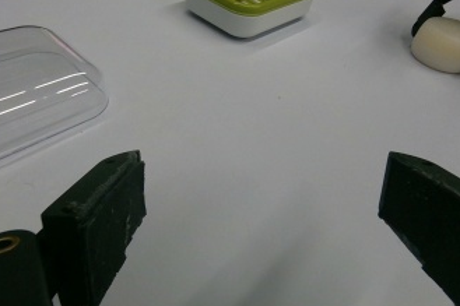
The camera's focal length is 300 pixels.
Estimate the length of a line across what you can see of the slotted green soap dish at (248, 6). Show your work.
Actual size ~ 13.3 cm
Opposite edges: (189, 9), (308, 9)
Apparent size = 308 - 189 = 119 px
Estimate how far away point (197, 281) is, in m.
0.148
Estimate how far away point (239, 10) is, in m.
0.281
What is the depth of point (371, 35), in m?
0.359
